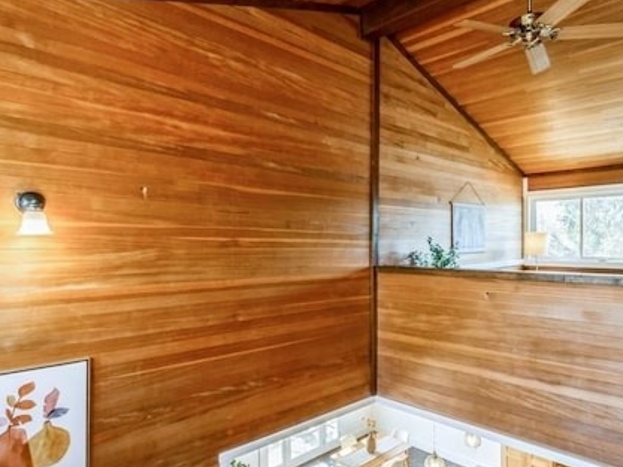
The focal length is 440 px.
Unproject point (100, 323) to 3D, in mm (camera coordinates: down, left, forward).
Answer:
(545, 1256, 2824)

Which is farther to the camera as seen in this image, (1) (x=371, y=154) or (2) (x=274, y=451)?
(2) (x=274, y=451)

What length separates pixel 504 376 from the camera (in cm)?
324

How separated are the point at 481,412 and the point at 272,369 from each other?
5.58 feet

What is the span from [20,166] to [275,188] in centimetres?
164

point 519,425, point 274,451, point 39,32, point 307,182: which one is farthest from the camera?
point 274,451

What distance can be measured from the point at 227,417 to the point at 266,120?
89.3 inches

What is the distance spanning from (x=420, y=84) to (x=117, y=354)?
4.00 m

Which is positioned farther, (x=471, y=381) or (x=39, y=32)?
(x=471, y=381)

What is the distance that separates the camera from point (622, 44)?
379 centimetres

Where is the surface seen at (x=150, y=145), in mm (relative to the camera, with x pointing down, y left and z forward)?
(-567, 1023, 2998)

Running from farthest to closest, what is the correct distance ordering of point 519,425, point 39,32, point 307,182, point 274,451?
1. point 274,451
2. point 307,182
3. point 519,425
4. point 39,32

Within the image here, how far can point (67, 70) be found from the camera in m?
2.73

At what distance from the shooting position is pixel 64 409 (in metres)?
2.70

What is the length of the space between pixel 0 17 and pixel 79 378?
2022 millimetres

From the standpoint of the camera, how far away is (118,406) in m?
2.89

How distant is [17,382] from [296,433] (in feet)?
6.65

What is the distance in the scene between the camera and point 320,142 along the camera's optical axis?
3918 millimetres

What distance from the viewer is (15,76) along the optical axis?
2583 mm

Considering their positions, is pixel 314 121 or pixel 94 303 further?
pixel 314 121

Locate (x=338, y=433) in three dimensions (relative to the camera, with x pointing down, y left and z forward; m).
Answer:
(2.81, -0.40, 6.16)

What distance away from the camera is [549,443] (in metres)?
2.98

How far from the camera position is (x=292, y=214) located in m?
3.70
